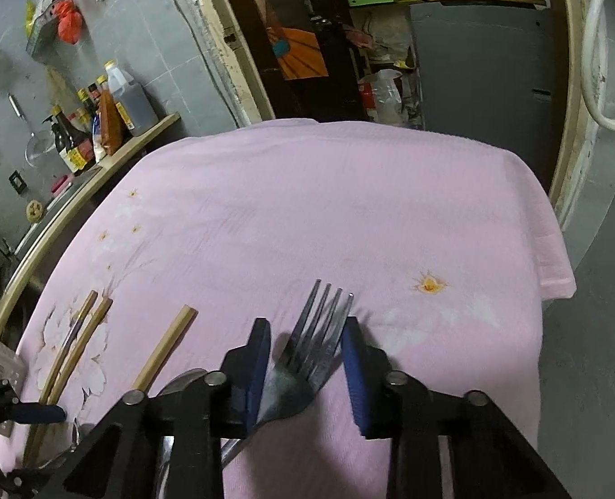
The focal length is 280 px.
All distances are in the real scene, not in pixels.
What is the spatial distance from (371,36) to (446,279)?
69.83 inches

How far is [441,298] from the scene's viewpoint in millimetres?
117

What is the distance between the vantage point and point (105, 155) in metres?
0.669

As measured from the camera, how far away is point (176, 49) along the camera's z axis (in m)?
0.472

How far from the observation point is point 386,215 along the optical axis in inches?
6.29

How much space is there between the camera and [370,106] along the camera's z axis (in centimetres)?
124.6

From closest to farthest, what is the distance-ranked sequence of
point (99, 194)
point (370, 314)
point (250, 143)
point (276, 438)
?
point (276, 438), point (370, 314), point (250, 143), point (99, 194)

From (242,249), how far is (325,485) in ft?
0.467

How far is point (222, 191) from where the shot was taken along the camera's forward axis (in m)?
0.223

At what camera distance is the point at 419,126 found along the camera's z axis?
47.92 inches

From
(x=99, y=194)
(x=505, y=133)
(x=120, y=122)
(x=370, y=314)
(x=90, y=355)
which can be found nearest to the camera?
(x=370, y=314)

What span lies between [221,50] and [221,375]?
0.629 meters

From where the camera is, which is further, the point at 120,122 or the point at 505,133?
the point at 505,133

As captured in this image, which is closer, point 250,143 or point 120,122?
point 250,143

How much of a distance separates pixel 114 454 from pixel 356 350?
0.286ft

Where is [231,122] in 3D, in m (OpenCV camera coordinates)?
(-0.187, -0.316, 0.616)

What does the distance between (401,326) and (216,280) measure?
0.111m

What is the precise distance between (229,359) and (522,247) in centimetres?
15.4

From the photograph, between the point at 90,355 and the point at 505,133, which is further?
the point at 505,133

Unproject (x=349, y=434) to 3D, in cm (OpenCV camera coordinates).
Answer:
(1.7, 7.2, 9.0)

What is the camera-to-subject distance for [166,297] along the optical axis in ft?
0.549

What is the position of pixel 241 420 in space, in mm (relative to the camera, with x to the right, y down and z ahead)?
(-18, 47, 64)

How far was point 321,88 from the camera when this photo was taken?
1197 mm
